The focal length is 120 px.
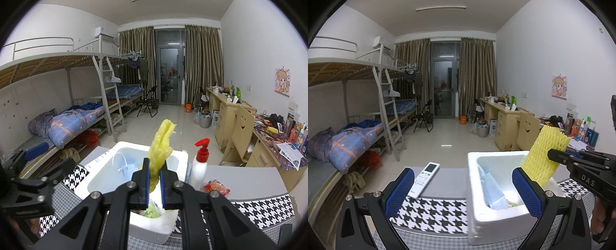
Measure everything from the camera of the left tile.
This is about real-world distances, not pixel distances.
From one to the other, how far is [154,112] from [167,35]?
252.2cm

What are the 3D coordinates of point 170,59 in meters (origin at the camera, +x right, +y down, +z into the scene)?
(0.487, -2.202, 3.101)

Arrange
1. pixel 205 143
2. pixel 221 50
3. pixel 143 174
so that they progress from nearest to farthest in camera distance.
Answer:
pixel 143 174 → pixel 205 143 → pixel 221 50

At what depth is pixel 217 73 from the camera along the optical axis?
273.7 cm

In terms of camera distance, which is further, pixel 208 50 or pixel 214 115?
pixel 208 50

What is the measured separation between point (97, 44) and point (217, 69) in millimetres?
3368

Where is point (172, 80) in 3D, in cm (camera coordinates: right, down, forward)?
(57.1, -155.8, 339.2)

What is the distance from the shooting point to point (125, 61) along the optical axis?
2.539m

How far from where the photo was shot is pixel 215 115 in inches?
83.97

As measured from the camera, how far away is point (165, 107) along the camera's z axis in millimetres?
3505

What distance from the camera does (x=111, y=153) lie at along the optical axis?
0.805 feet

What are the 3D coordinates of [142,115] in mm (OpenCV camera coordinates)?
(-302, -416, 2974)

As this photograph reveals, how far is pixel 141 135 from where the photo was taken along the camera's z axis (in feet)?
6.755

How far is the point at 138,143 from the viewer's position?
6.084ft

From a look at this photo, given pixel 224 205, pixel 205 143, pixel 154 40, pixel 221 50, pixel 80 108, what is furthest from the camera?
pixel 154 40

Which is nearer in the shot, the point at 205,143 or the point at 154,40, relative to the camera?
the point at 205,143

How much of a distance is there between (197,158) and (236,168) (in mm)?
282

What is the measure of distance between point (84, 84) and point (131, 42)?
6.807 ft

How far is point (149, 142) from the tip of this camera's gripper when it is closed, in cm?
175.2

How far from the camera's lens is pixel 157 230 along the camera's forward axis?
0.106 meters

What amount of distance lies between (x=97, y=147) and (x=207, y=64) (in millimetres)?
3457

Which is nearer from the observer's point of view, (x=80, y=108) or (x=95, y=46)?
(x=80, y=108)

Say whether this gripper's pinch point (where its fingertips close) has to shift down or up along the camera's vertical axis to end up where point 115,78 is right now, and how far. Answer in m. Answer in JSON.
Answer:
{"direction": "up", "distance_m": 0.898}

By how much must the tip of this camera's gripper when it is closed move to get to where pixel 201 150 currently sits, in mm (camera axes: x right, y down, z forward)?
(98, 3, 103)

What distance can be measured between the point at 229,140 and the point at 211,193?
4.698 ft

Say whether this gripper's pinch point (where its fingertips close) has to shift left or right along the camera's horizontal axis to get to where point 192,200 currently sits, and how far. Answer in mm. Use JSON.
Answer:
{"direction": "right", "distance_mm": 22}

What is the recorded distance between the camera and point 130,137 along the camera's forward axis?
2.004m
